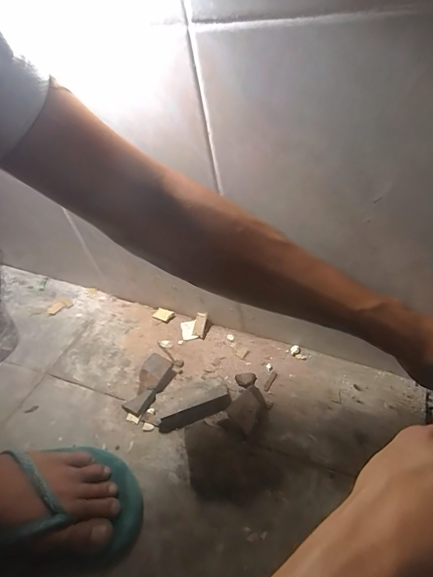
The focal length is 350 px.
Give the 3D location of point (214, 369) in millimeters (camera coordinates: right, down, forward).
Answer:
(-1, 115, 483)

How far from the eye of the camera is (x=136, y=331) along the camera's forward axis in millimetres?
564

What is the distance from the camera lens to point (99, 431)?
44.7 centimetres

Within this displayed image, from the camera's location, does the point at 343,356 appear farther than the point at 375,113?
Yes

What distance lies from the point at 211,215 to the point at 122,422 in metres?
0.307

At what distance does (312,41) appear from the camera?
0.248 metres

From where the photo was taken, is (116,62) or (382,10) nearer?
(382,10)

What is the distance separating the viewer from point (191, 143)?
0.349 metres

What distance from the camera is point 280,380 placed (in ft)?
1.493

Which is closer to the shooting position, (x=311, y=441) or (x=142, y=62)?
(x=142, y=62)

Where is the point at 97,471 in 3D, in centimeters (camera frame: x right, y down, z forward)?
(-12.8, 20.2, 38.7)

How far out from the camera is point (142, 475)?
39.6 centimetres

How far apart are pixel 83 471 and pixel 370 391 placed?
348mm

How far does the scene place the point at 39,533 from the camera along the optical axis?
1.101 ft

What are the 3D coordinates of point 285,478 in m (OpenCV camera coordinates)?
(0.076, 0.207, 0.364)

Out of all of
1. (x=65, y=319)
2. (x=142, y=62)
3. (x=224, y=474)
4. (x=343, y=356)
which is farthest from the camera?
(x=65, y=319)

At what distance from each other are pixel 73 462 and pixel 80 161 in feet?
1.050

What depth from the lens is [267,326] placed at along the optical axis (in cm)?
48.5

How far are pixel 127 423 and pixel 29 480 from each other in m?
0.116

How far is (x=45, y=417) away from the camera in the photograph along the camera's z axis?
474 mm

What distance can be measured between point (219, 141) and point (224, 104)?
33 millimetres

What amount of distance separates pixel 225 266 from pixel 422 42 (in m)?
0.199

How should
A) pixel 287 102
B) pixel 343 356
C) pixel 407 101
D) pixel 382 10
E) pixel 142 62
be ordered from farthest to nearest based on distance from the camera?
pixel 343 356
pixel 142 62
pixel 287 102
pixel 407 101
pixel 382 10
